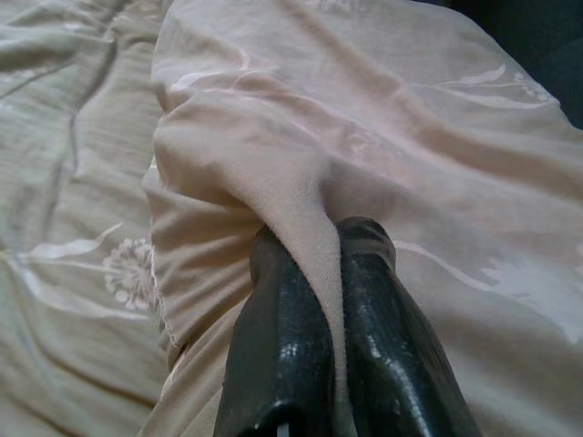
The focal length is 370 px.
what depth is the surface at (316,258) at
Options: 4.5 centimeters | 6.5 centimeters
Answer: 6.5 centimeters
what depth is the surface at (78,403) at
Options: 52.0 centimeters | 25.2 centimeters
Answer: 25.2 centimeters
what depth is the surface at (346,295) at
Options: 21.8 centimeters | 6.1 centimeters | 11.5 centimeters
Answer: 6.1 centimeters
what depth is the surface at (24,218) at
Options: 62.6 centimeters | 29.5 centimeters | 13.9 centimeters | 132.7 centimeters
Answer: 29.5 centimeters
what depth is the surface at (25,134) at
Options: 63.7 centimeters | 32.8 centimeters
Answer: 32.8 centimeters
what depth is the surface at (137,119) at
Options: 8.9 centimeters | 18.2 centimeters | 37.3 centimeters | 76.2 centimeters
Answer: 37.3 centimeters
